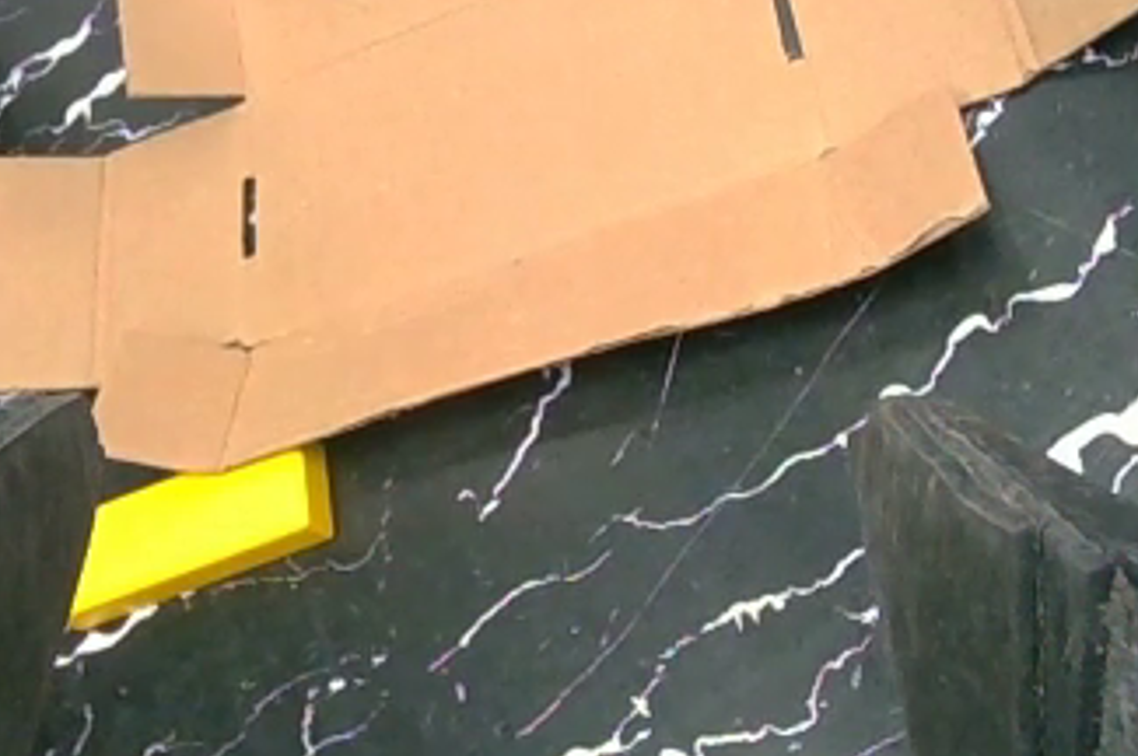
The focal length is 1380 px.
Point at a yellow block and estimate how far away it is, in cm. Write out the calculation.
Position in the image: (169, 537)
Edges: (175, 480), (212, 579)
Apparent span = sqrt((212 - 175)^2 + (579 - 480)^2) = 106 px
Physical span: about 3.0 cm
Distance = focal length * physical span / apparent span = 1380 * 3.0 / 106 = 39.1 cm
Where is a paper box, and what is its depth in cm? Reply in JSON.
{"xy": [583, 89], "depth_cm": 39.4}
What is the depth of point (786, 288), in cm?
32.8
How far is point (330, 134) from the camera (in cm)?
42.9
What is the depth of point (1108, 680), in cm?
8.9
